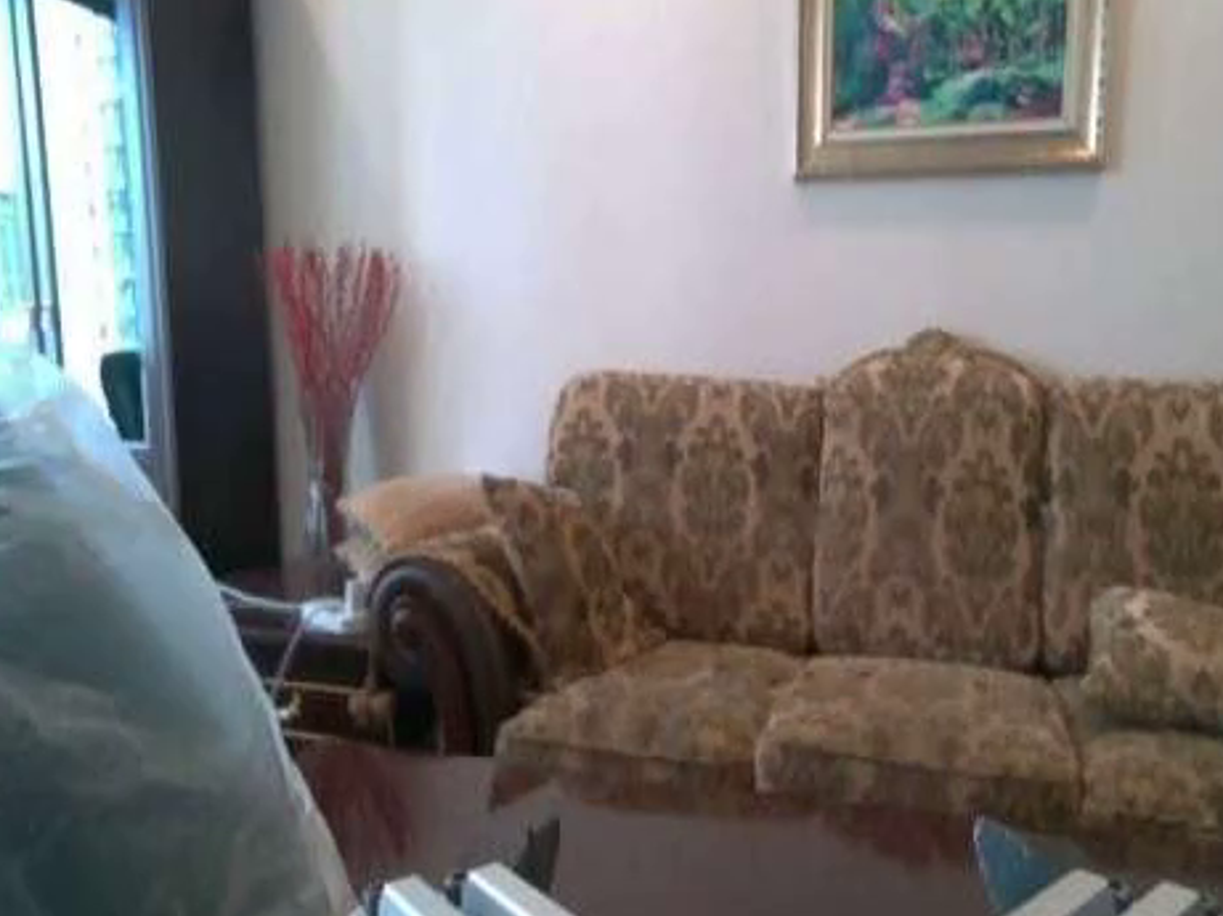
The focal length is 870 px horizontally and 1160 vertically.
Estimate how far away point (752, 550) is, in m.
2.182
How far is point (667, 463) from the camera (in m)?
2.254
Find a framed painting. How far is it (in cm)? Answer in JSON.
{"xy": [953, 19], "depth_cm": 224.6}
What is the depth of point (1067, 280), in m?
2.243
